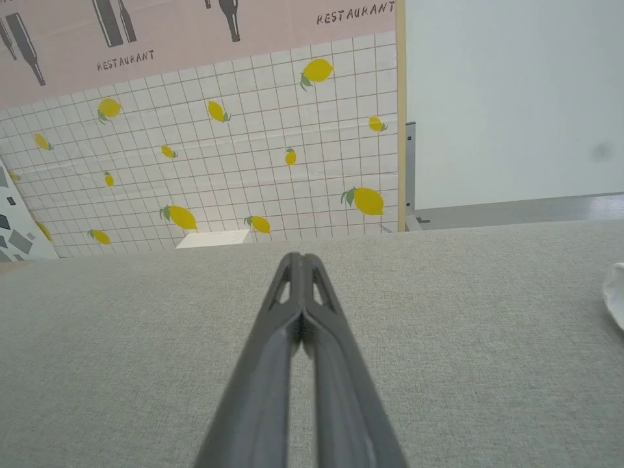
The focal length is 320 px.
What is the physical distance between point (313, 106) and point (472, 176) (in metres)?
0.560

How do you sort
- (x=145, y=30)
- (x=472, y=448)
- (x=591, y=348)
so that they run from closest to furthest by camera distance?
(x=472, y=448), (x=591, y=348), (x=145, y=30)

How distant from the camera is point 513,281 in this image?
0.981 feet

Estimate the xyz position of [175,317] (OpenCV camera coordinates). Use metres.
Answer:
(-0.139, 0.085, 0.316)

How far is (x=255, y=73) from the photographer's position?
31.08 inches

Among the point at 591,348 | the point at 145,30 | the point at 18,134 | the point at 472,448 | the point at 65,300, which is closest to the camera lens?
the point at 472,448

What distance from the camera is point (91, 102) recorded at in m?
0.854

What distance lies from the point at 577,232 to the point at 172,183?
3.101ft

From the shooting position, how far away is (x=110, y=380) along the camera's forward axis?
251 millimetres

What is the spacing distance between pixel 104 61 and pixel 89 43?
0.055 m

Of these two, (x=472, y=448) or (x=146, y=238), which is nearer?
(x=472, y=448)

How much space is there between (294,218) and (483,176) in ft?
1.982

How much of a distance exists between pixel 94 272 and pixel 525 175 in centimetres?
115.1

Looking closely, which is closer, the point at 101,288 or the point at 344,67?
the point at 101,288

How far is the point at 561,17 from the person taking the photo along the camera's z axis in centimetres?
81.0

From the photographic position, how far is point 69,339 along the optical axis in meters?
0.305

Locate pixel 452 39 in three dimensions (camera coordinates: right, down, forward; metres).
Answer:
(0.373, -0.517, 0.859)

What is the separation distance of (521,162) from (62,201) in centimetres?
149.6

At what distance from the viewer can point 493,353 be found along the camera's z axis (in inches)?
9.02

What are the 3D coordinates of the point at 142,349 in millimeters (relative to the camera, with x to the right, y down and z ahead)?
(-155, 106, 280)

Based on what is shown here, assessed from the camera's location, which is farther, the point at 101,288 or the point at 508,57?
the point at 508,57

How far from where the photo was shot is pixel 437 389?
21.1 centimetres

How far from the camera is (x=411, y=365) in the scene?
229mm
